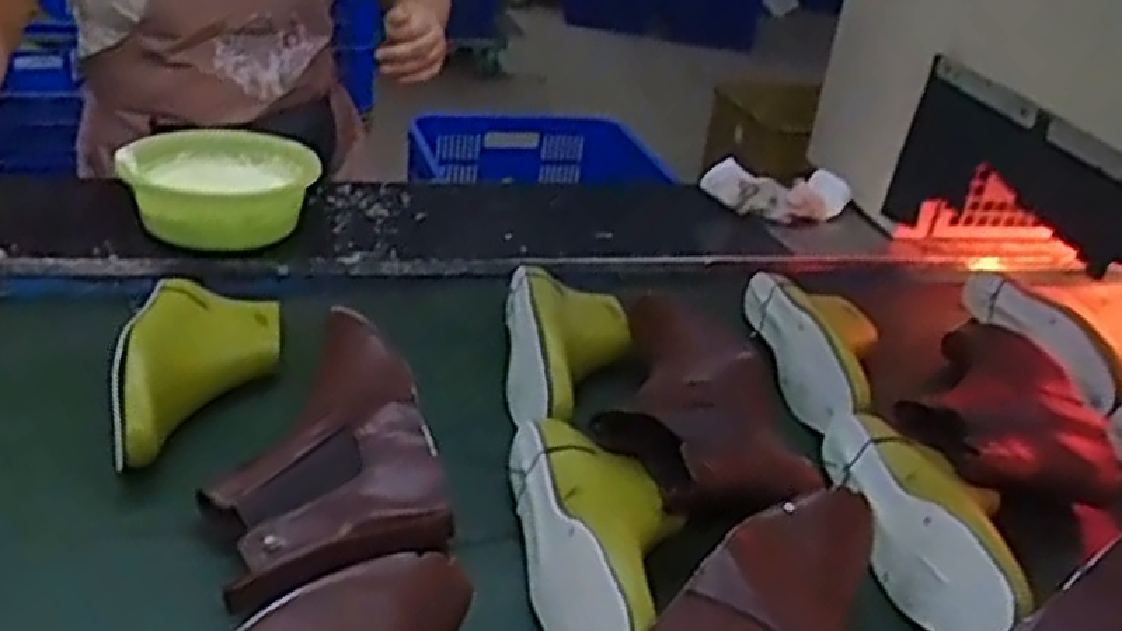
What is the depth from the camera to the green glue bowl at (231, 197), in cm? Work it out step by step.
Opposite edges: (115, 174), (322, 174)
Actual span across the line of sight ≈ 21.4 cm
Span in the image = 322 - 115 = 207 px
Focal length ≈ 1080 px
Depth = focal length × actual span / span in the image = 1080 × 21.4 / 207 = 111.7 cm
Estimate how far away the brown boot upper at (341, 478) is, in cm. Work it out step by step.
Opposite edges: (335, 306), (414, 552)
Actual span across the line of sight ≈ 19.0 cm
Span in the image = √((414 - 335)² + (552 - 306)²) = 258 px
Depth = focal length × actual span / span in the image = 1080 × 19.0 / 258 = 79.5 cm
